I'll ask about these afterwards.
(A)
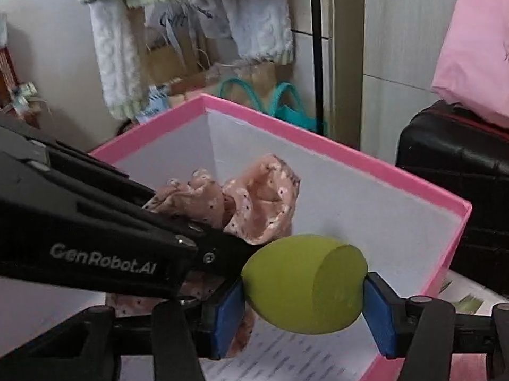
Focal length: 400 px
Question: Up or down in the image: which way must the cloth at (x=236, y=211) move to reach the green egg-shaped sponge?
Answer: Down.

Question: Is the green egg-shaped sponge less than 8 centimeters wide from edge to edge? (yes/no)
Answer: Yes.

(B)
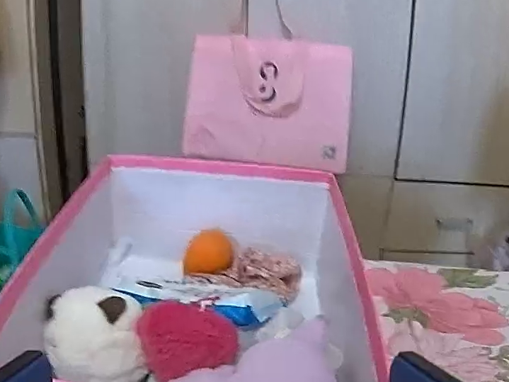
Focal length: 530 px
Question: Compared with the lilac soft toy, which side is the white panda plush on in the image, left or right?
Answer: Left.

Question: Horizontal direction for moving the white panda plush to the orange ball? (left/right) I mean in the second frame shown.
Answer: Right.

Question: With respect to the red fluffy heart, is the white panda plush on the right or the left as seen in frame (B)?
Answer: Left.

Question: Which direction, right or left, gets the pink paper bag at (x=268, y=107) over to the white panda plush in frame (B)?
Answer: Left.

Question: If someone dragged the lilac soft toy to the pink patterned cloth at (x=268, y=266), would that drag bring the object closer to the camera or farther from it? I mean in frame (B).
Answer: Farther.

